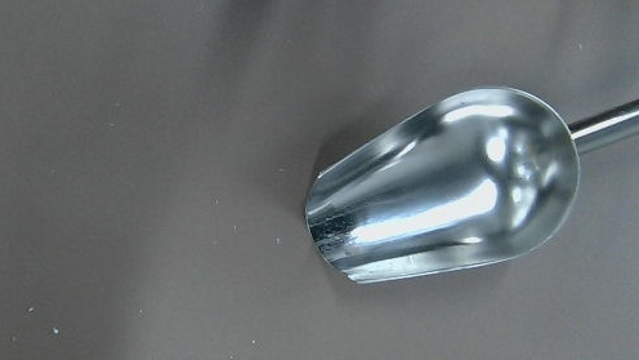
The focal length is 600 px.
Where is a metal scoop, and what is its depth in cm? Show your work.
Location: (464, 186)
Edge pixels: (461, 93), (494, 260)
Span in pixels = sqrt((494 - 461)**2 + (260 - 93)**2) = 170 px
Physical span ~ 9.8 cm
Distance = focal length * physical span / span in pixels = 600 * 9.8 / 170 = 34.6 cm
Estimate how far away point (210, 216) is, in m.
0.357
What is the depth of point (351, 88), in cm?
36.1
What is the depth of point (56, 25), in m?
0.352
